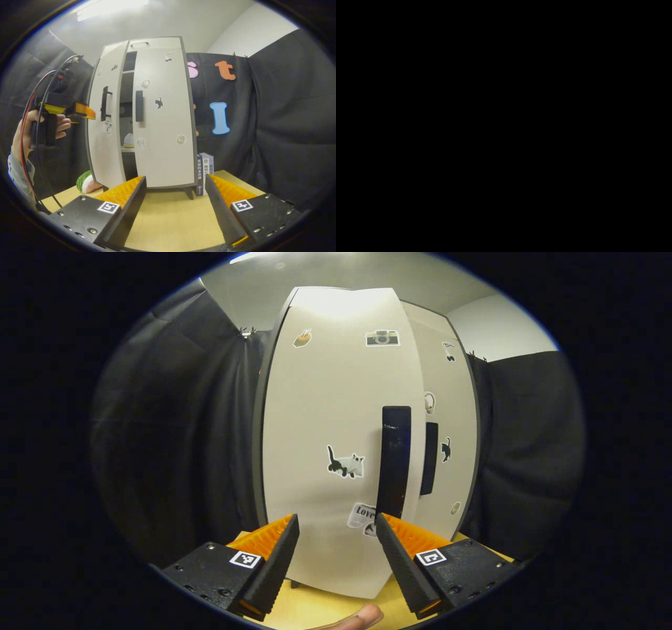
How much depth separates the surface at (196, 188) from the surface at (243, 149)?
[A] 25.7 centimeters
[B] 70.6 centimeters
[C] 15.5 centimeters
[D] 42.6 centimeters
D
Is the surface at (233, 131) further away from the camera than the shoe cabinet near (163, 114)?
[A] Yes
[B] No
A
Guess how far the surface at (131, 92) is from the lens.
[A] 347.3 centimeters
[B] 74.3 centimeters
[C] 160.7 centimeters
B
distance from the shoe cabinet near (163, 114) to the surface at (233, 131)?
[A] 74.6 centimeters
[B] 32.2 centimeters
[C] 49.0 centimeters
A
Tell me the distance from the viewpoint to the surface at (186, 184).
[A] 28.8 centimeters
[B] 45.0 centimeters
[C] 110.1 centimeters
[D] 70.4 centimeters
B
what is distance of the surface at (256, 76) to the camera
[A] 320.6 centimeters
[B] 616.5 centimeters
[C] 86.7 centimeters
[D] 166.8 centimeters
C
Estimate how far from the lens the surface at (115, 196) is.
[A] 8.8 centimeters
[B] 18.9 centimeters
A
Using depth, how far is the surface at (186, 184) from the surface at (196, 188)?
[A] 10.4 centimeters
[B] 4.9 centimeters
A
